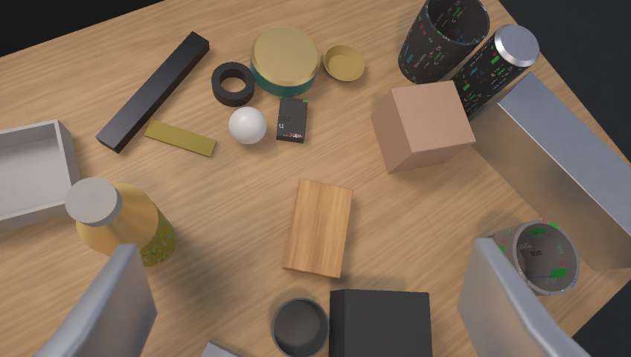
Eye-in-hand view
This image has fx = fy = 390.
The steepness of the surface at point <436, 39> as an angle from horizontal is 90 deg.
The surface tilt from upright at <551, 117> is 90 deg.
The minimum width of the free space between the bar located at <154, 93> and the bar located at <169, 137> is 0.4 centimetres.
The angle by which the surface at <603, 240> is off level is 90 deg.
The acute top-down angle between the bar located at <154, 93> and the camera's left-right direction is 60 deg.
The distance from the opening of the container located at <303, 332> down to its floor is 3.3 centimetres.
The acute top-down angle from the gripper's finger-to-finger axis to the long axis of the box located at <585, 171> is 48 deg.
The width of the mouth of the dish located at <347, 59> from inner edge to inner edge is 5.2 centimetres.
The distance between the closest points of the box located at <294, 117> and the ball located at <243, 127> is 1.4 centimetres.
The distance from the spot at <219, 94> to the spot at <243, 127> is 6.1 centimetres.
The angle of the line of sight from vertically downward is 21 deg.
